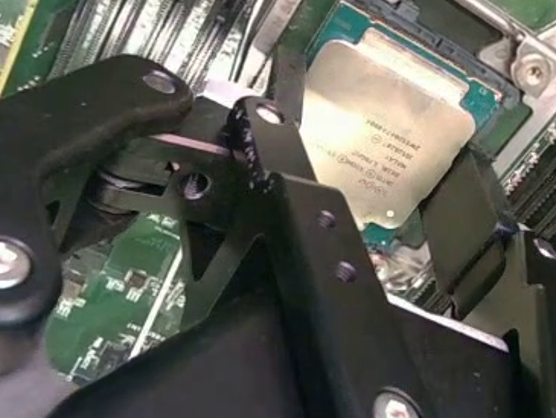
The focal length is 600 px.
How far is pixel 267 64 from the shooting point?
0.15m

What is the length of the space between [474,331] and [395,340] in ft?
0.08

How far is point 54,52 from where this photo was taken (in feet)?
0.47

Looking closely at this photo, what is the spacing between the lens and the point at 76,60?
150mm

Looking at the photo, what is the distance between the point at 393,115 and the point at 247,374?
0.09 metres

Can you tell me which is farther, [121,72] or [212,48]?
[212,48]

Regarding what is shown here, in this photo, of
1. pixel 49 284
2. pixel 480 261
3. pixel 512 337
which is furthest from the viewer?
pixel 480 261

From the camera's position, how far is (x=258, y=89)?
0.15 meters

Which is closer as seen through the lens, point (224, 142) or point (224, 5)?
point (224, 142)

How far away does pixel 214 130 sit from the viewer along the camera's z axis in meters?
0.11

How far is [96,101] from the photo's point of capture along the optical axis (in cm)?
9.4

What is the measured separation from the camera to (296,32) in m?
0.14

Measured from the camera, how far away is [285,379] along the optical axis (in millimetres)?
70

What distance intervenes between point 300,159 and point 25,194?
45 millimetres

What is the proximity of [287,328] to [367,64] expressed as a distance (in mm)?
78

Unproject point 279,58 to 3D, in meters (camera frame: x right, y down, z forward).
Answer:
(0.000, -0.035, 0.139)

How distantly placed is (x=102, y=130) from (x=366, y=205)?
80 millimetres

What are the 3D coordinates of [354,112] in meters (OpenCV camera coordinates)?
(0.018, -0.023, 0.140)

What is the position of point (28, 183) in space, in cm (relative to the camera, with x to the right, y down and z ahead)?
(-2.9, -0.3, 7.4)

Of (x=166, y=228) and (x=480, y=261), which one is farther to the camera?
(x=166, y=228)

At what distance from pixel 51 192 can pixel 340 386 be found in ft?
0.15

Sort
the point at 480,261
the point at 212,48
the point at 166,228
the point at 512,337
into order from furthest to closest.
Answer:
the point at 166,228 → the point at 212,48 → the point at 480,261 → the point at 512,337

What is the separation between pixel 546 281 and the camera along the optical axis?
0.10 meters
